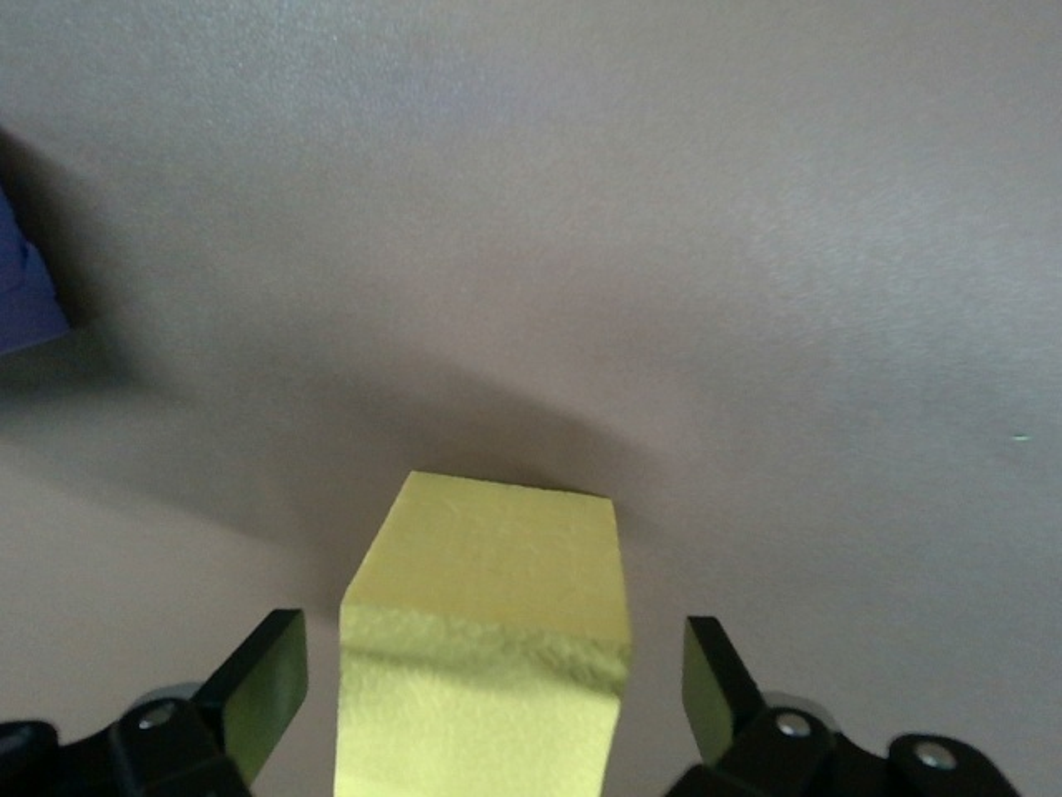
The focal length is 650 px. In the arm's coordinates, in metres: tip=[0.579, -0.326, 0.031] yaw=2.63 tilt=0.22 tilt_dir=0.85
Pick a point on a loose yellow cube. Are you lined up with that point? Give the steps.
Loose yellow cube: at (490, 565)
Spot straight below the gripper: (495, 649)
Gap right in the image ≈ 0.001 m
Gap up in the image ≈ 0.029 m
Image right, in the arm's axes = (cos(yaw), sin(yaw)) = (cos(2.63), sin(2.63)) = (-0.872, 0.490)
Image up, in the arm's axes = (-sin(yaw), cos(yaw)) = (-0.490, -0.872)
Move = gap right · image right + gap up · image up = 0.001 · (-0.872, 0.490) + 0.029 · (-0.490, -0.872) = (-0.015, -0.025) m
Goal = tip + move = (0.579, -0.326) + (-0.015, -0.025) = (0.564, -0.351) m
Distance to move = √((-0.015)² + (-0.025)²) = 0.029 m
Lined up (within 0.02 m)? 0.029 ≥ 0.02, so no
